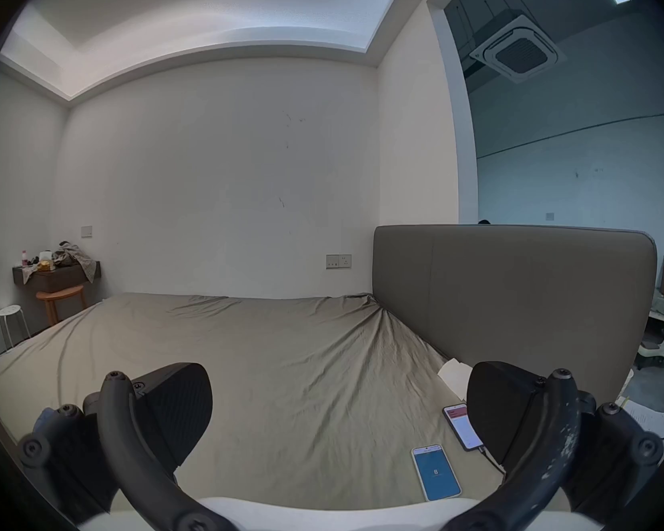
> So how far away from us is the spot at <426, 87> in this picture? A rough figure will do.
Maybe 83 centimetres.
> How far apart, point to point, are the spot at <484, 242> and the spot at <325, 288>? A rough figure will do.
I'd say 116 centimetres.
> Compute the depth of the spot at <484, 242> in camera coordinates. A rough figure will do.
It's 56 centimetres away.
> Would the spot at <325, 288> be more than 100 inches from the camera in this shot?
no
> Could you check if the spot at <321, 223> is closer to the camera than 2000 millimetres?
yes
